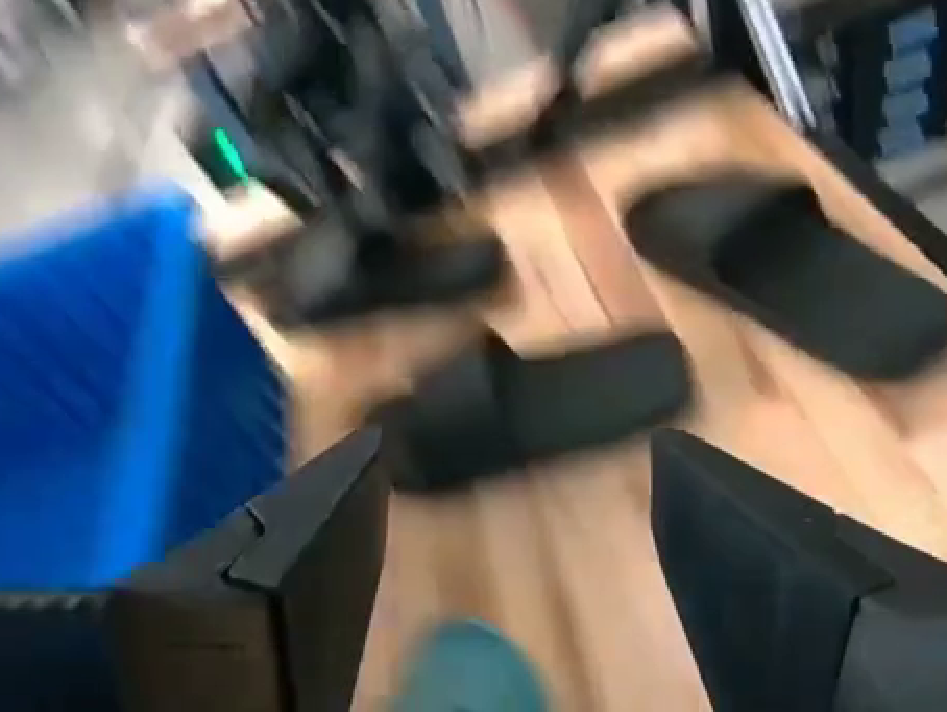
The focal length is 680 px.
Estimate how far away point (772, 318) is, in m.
0.466
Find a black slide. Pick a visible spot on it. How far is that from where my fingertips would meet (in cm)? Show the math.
Where the fingertips would meet: pixel (533, 461), depth ~ 11.0 cm
Black slide: pixel (731, 230), depth ~ 50.7 cm
Forward = object depth - fingertip depth = 50.7 - 11.0 = 39.7 cm
Right of the fingertips ~ 18.6 cm
Down from the fingertips ~ -10.3 cm
Distance = sqrt(forward**2 + right**2 + down**2) = sqrt(39.7**2 + 18.6**2 + (-10.3)**2) = 45.0 cm
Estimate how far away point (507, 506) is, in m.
0.465
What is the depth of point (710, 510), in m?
0.082
